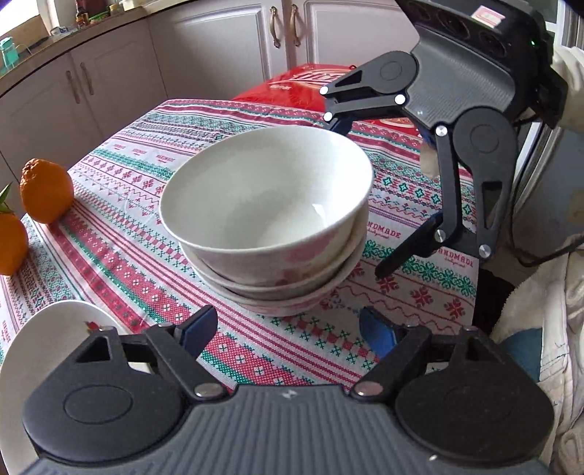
Say the depth of the point at (x=462, y=349). Measure in cm. Tell me briefly.
Maybe 7.7 cm.
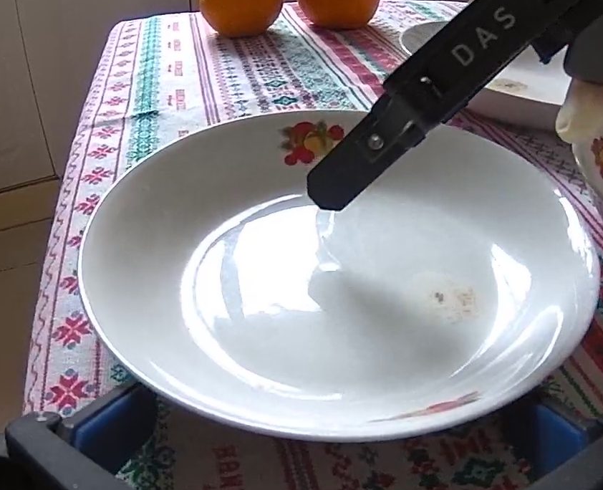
Say the depth of the point at (x=462, y=115). Measure in cm. Tell me briefly.
Maybe 33.2 cm.
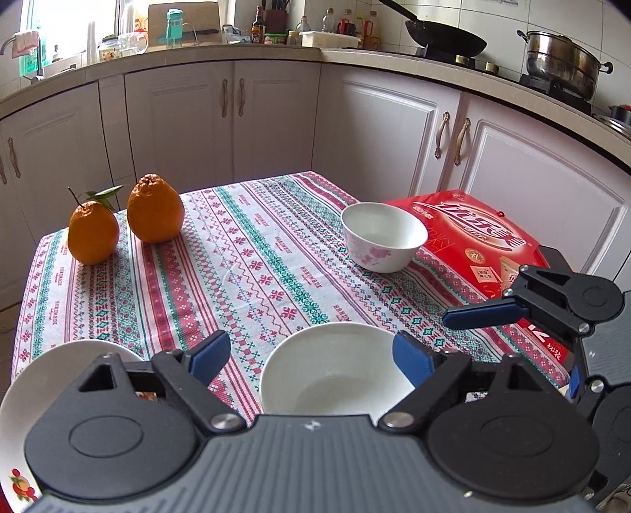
Say the depth of the point at (x=369, y=141). Measure in cm. Tell me briefly.
Maybe 96.3 cm.
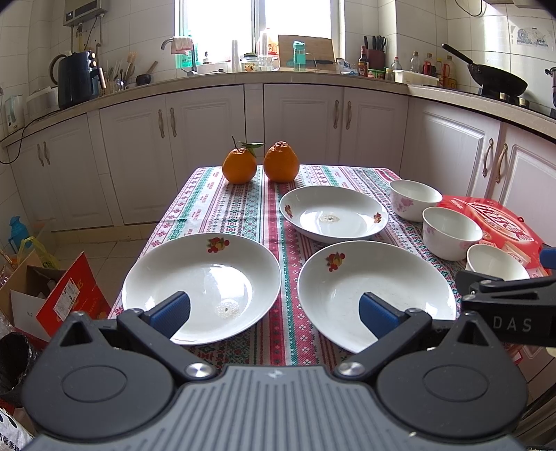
Say the depth of the point at (x=116, y=148). Measure in cm. Tell me briefly.
Maybe 109.0 cm.
